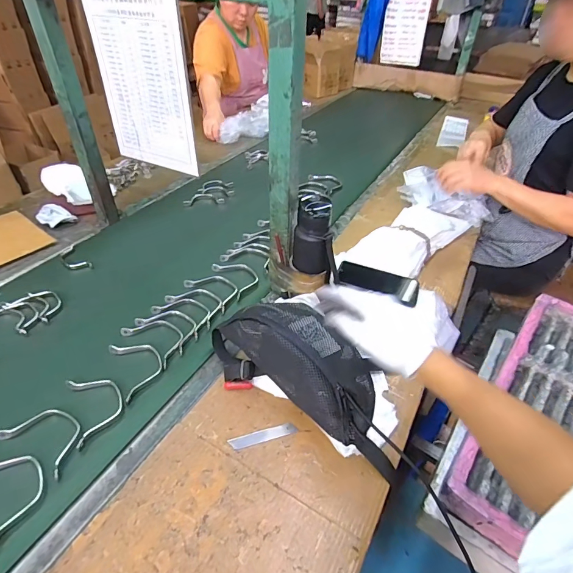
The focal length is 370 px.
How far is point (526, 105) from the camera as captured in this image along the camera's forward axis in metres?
1.019

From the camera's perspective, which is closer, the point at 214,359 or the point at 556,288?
the point at 214,359

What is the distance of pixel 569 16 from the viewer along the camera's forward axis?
0.825 m

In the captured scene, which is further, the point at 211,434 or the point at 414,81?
the point at 414,81

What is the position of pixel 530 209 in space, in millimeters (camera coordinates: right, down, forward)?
(570, -179, 871)

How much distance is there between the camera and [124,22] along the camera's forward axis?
2.005ft

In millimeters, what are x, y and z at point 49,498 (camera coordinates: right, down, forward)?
(-309, 277, 487)

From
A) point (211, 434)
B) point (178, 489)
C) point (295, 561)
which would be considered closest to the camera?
point (295, 561)

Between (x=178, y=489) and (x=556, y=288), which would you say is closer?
(x=178, y=489)

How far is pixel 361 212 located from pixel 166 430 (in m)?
0.775

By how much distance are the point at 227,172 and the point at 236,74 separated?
78.0 centimetres

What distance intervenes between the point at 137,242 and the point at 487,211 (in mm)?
942

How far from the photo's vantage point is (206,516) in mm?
485

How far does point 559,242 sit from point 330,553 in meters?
0.962

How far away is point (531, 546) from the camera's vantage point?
0.281 meters

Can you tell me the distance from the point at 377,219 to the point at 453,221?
19.5 cm

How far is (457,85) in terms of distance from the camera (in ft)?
6.234

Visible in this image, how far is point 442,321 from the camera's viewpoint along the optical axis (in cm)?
72.1

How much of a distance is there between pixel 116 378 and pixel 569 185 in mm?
1071

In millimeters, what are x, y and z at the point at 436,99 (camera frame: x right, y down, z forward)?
(801, -995, 1987)

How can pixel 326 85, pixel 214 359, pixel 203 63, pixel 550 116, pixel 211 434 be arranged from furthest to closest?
pixel 326 85 > pixel 203 63 > pixel 550 116 > pixel 214 359 > pixel 211 434

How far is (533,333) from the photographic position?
0.833 metres

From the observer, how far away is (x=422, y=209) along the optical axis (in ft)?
3.281
